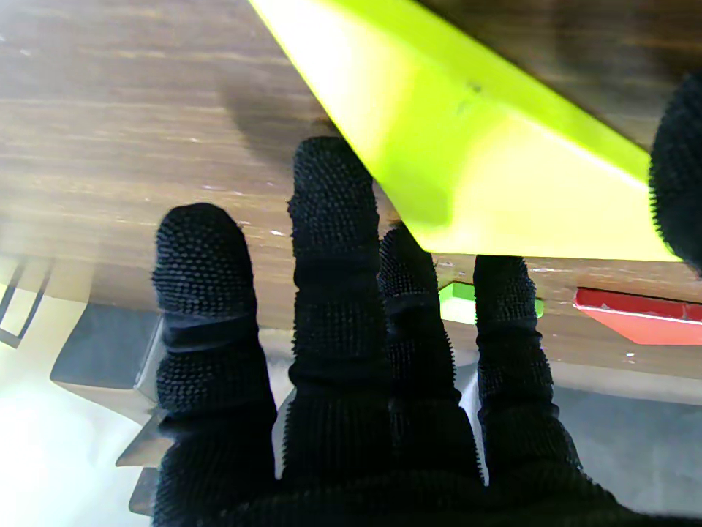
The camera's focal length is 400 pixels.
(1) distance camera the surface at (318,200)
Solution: 9.2 centimeters.
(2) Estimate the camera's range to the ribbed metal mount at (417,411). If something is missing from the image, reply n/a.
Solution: n/a
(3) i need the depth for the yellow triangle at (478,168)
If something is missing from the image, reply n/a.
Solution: 8.1 centimeters.
